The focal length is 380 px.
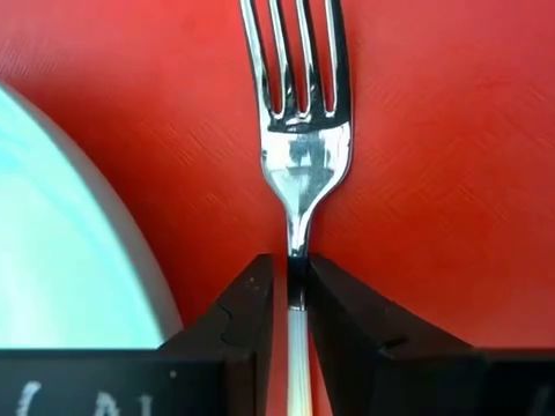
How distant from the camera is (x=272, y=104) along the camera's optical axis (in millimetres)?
101

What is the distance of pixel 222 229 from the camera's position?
0.371 ft

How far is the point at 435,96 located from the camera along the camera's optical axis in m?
0.092

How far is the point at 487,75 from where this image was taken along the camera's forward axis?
87 millimetres

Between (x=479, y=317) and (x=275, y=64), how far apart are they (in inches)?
3.29

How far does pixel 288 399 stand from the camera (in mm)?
110

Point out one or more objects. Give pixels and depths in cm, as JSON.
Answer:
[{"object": "fork", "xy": [306, 127], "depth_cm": 9.9}]

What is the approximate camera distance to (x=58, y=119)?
0.411ft

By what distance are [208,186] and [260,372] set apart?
0.194 ft

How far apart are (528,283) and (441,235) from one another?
22 millimetres

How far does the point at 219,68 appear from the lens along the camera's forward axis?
0.106 meters

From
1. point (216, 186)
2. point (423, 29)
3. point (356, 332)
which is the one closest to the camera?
point (356, 332)

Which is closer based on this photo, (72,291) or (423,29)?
(423,29)

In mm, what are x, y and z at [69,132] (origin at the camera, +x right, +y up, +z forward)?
(-72, 26, 125)

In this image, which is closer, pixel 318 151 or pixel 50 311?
pixel 318 151

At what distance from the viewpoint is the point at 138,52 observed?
0.113 meters

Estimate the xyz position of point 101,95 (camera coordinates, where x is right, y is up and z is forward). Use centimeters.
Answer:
(-5.8, 3.7, 11.9)

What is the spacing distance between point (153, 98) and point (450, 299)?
102 mm
